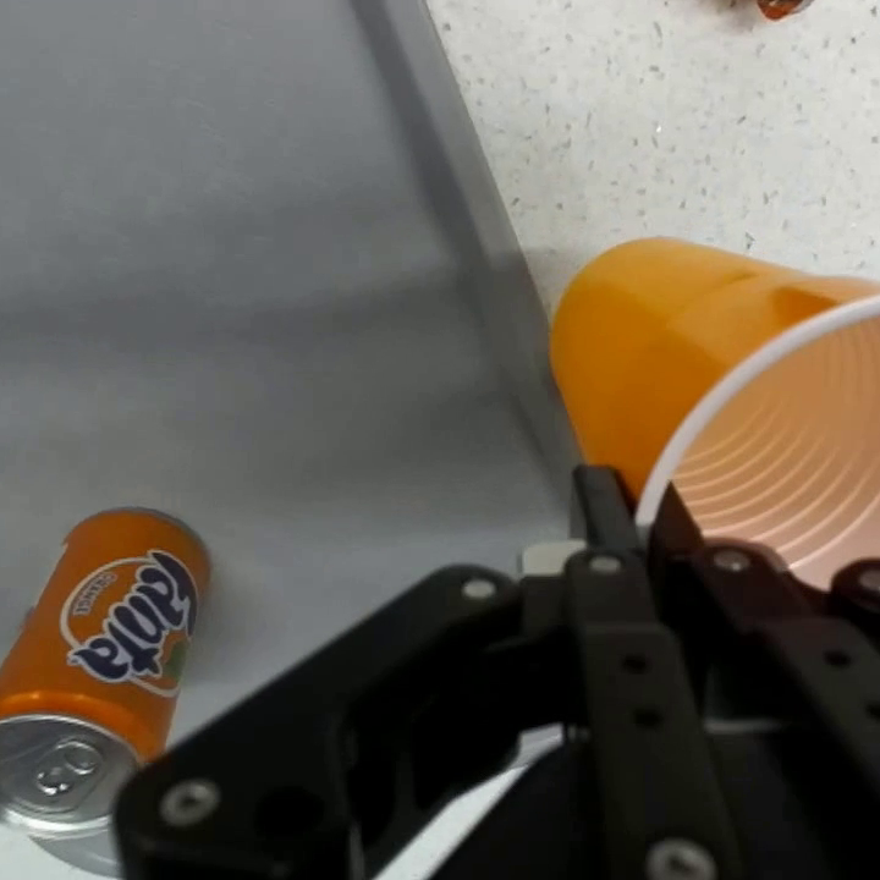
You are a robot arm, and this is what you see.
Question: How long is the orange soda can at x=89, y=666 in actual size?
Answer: ~115 millimetres.

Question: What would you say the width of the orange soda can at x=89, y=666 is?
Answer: ~55 millimetres.

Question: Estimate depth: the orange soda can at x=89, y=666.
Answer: ~270 millimetres.

